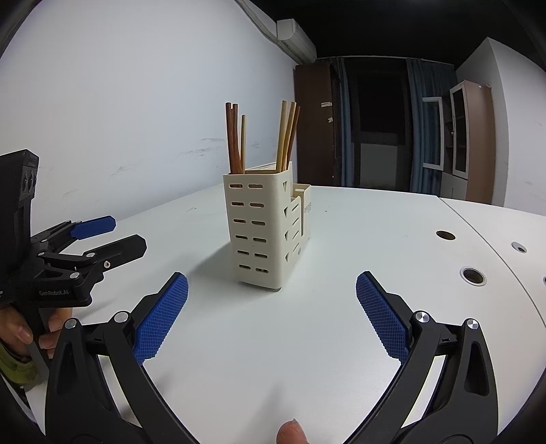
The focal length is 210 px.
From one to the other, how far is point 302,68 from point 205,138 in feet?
5.708

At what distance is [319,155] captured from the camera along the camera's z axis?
86.73 inches

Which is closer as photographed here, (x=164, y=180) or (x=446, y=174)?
(x=164, y=180)

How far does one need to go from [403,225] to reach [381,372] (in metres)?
0.416

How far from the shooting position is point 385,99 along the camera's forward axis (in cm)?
255.3

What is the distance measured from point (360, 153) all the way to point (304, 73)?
5.506 feet

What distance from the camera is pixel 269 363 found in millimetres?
161

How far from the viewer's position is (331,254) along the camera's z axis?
1.180 feet

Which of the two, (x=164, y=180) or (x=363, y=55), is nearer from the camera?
(x=164, y=180)

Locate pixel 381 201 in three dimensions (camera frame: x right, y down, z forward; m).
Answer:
(0.391, -0.053, 0.670)

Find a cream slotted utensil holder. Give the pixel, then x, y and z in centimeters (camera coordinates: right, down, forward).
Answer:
(260,229), at (-1.2, 1.4, 23.5)

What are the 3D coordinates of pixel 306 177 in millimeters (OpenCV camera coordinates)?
(402, -456, 2360)

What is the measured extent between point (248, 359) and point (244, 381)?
0.027 m

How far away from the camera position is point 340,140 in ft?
8.687

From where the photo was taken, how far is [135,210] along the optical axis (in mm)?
744

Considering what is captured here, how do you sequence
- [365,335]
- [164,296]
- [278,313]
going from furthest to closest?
[278,313] → [365,335] → [164,296]

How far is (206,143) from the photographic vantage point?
42.32 inches

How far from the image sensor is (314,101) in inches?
79.72
